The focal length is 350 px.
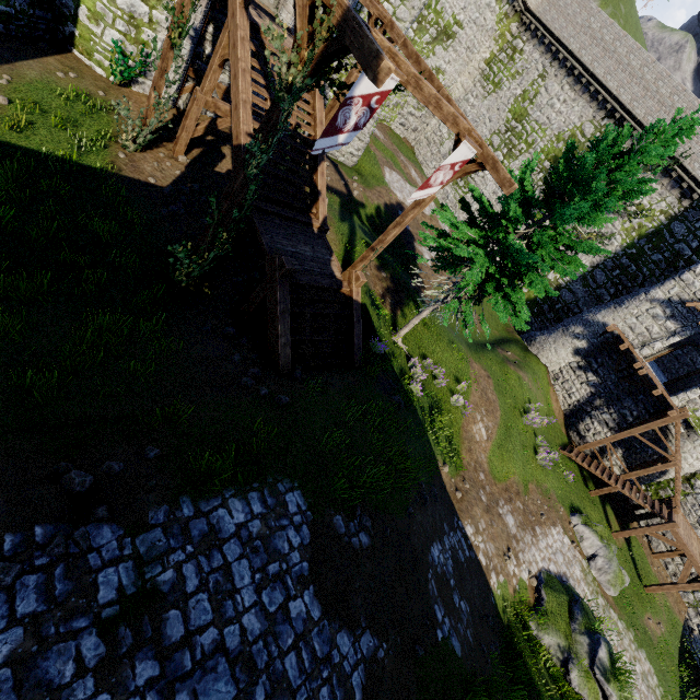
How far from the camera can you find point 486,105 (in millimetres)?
31547

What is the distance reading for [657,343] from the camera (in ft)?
71.8

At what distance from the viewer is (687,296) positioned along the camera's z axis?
21.0 metres

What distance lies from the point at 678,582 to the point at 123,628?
26896 mm

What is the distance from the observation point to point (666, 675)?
55.9 ft

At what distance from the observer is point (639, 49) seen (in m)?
24.0

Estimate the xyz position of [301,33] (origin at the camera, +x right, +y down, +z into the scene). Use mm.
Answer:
(-793, -5156, 5699)

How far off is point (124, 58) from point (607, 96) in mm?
30668

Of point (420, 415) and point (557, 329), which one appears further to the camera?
point (557, 329)

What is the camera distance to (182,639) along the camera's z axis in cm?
408

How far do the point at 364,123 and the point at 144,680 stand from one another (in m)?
9.36

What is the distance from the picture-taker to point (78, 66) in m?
12.5

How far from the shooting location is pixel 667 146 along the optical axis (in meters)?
9.67

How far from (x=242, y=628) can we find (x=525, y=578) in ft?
44.6

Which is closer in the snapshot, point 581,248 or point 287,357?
point 287,357

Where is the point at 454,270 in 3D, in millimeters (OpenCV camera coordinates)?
(4029, -3059, 13500)

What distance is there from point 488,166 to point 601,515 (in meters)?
22.1

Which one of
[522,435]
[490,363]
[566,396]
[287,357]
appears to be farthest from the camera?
[566,396]

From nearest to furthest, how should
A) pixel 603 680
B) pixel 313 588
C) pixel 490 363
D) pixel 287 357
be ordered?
pixel 313 588 → pixel 287 357 → pixel 603 680 → pixel 490 363

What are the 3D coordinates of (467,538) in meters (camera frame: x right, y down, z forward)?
(4.03, 6.46, 11.98)

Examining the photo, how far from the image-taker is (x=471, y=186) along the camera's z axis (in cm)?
1277

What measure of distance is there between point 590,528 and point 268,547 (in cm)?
2013

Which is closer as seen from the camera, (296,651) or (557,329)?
(296,651)
